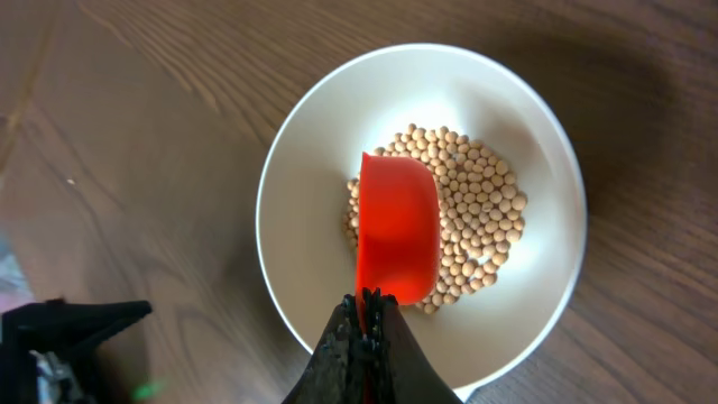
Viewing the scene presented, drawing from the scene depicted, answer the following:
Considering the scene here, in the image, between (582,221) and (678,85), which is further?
(678,85)

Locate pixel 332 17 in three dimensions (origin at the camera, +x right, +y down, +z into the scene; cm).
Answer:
(-2.1, -16.6, 33.0)

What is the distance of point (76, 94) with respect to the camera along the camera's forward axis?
22.62 inches

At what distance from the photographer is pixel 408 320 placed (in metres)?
0.221

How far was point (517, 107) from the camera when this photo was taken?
16.0cm

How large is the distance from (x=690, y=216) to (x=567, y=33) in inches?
5.16

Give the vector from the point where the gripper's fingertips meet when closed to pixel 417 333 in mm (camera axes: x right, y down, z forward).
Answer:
(37, 43, 117)

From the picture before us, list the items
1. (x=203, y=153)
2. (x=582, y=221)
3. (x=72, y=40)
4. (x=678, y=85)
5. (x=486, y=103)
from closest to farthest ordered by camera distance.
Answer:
1. (x=582, y=221)
2. (x=486, y=103)
3. (x=678, y=85)
4. (x=203, y=153)
5. (x=72, y=40)

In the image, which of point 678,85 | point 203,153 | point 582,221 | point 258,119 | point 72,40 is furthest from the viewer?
point 72,40

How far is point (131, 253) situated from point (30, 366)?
0.775 ft

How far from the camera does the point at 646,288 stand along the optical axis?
0.673ft

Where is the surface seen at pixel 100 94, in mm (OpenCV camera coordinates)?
(-379, -156, 536)

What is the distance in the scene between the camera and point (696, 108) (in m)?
0.200

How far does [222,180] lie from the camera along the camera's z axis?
1.277 feet

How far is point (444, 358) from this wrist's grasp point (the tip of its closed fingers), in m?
0.106

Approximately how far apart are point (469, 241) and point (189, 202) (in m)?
0.327

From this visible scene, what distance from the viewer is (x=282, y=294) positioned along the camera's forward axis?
0.690 ft

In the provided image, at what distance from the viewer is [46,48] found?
0.643 m

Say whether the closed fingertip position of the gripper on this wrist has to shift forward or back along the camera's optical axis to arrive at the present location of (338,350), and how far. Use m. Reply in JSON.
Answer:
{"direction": "back", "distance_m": 0.022}

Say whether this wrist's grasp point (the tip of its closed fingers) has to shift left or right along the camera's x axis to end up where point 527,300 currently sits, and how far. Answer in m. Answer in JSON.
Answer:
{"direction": "right", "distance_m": 0.081}

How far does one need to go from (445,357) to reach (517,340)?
4.2 centimetres

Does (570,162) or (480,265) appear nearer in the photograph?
(570,162)

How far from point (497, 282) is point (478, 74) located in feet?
0.376

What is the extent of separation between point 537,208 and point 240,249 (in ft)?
0.921

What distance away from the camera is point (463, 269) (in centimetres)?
21.3

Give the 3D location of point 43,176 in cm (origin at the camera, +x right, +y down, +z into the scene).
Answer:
(-53.4, -4.0, 61.6)

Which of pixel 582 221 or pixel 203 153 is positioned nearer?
pixel 582 221
